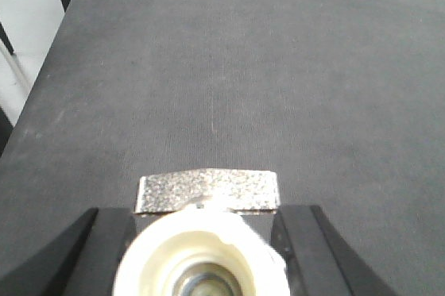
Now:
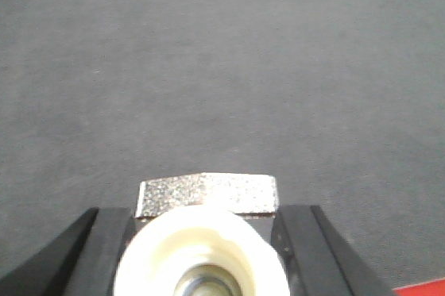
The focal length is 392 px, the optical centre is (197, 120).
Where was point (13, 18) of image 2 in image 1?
[139, 12]
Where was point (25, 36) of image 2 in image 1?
[152, 32]
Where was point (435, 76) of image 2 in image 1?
out of view
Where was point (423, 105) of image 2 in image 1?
out of view
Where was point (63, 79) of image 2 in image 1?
[190, 81]
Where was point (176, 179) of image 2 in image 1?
moved
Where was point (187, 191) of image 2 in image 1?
moved
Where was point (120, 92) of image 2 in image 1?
[249, 103]
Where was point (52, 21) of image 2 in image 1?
[177, 19]
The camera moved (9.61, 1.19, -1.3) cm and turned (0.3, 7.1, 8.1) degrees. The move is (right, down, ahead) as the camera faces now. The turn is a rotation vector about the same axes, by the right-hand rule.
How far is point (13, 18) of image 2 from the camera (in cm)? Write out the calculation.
In image 1: (139, 12)
Lens distortion: small
With the camera's turn undone = (139, 12) rotated by (-0.3, -7.1, -8.1) degrees = (73, 24)
Disparity in x = 73 - 13 = 60 px
Pixels from centre = 73 - 197 = -124 px
Depth = (focal length * move right - pixels from centre * move ahead) / disparity = (392 * 9.61 - (-124) * (-1.3)) / 60 = (3767.12 - 161.2) / 60 = 3605.92 / 60 = 60.1 cm
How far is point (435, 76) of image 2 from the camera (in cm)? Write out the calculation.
In image 1: out of view, so can't triangulate
Depth by eye ≈ 49.1 cm
